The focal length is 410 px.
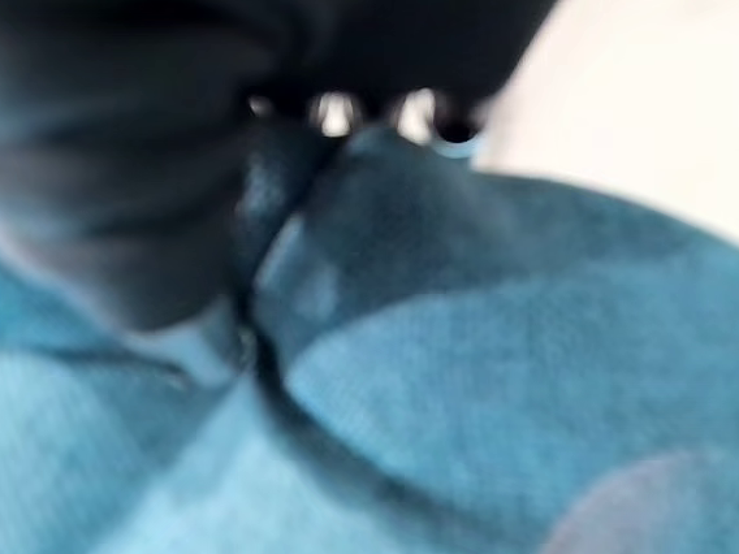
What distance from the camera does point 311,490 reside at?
75 mm

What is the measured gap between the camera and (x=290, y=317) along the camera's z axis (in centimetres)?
8.6

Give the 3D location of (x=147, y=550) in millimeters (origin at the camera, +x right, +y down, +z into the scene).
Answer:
(-44, 54, 77)

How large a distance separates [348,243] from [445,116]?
38 mm

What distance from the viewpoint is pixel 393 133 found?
0.311 ft

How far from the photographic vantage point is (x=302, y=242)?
89mm

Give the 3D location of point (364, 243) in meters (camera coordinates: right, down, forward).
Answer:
(-0.001, -0.007, 0.089)

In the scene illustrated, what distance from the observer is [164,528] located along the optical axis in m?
0.078

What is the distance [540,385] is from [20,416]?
0.346ft

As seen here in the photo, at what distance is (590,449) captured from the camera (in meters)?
0.080

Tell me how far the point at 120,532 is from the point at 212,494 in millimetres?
20

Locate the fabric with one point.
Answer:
(466, 389)

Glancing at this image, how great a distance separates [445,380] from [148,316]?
0.056m

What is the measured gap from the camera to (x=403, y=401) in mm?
79

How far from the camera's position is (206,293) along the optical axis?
7.1 cm
